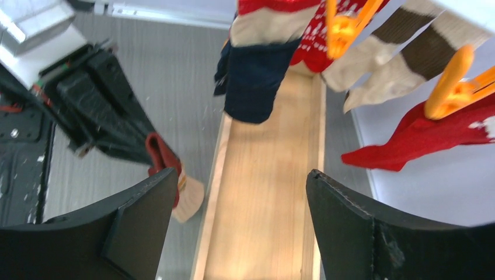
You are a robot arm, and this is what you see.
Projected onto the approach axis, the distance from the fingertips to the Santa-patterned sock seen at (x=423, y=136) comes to 10.6 centimeters.
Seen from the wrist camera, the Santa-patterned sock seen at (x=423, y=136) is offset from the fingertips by 20.8 centimeters right.
